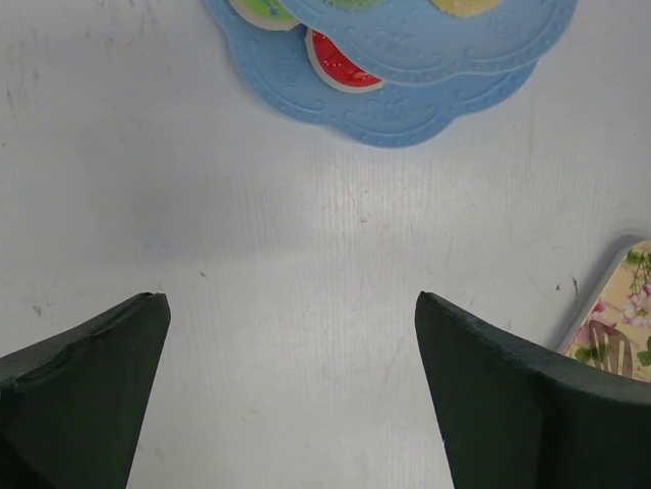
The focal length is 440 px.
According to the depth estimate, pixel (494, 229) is 37.8 cm from the camera.
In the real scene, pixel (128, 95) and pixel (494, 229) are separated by 30.7 cm, point to point.
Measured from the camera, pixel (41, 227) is 32.1 cm away.
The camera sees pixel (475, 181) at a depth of 36.6 cm.
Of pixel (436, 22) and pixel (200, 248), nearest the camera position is pixel (436, 22).
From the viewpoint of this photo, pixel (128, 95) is 31.2 cm away.
